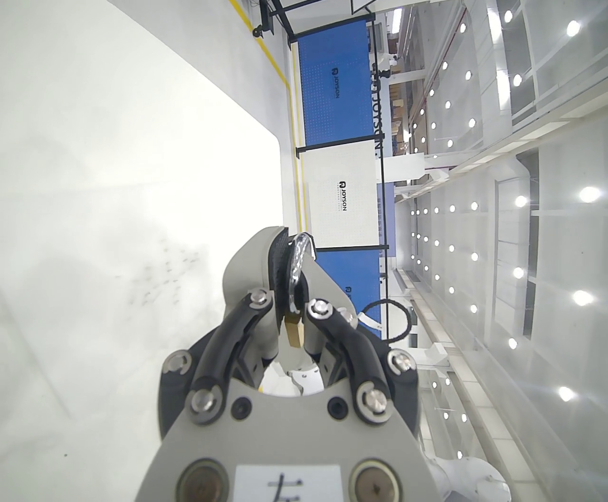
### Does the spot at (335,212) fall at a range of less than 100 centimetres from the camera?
No

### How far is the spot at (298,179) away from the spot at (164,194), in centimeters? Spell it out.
Three hundred three centimetres

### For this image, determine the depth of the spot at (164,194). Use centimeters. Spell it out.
Twenty-nine centimetres

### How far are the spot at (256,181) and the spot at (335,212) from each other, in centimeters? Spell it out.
Two hundred seventy centimetres

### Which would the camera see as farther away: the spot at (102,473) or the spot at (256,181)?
The spot at (256,181)

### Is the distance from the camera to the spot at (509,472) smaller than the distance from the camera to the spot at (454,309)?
Yes

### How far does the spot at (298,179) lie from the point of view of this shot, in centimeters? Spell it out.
Three hundred seventeen centimetres

